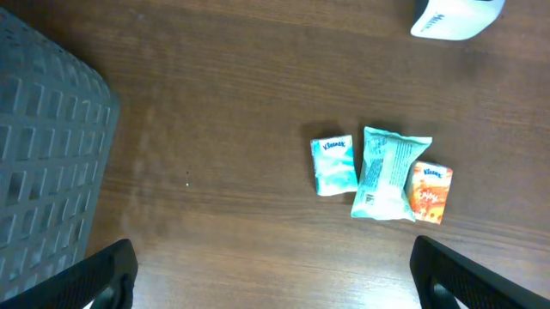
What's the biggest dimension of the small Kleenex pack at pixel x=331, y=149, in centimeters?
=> 7.3 cm
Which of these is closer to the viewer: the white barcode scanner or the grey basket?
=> the grey basket
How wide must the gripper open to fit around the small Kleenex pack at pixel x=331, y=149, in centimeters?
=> 5.0 cm
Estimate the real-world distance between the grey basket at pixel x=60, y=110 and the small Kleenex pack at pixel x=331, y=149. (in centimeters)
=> 29.1 cm
